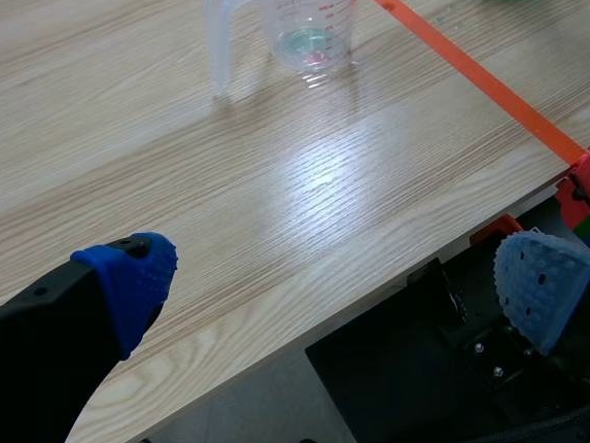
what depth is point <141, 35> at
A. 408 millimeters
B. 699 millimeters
A
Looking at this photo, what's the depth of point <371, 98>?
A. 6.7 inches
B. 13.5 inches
B
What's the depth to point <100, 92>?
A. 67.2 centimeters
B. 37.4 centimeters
B
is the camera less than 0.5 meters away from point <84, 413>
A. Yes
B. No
A
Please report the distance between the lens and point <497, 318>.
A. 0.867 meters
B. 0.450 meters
B
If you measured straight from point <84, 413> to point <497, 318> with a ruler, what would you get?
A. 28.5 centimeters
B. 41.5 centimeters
B
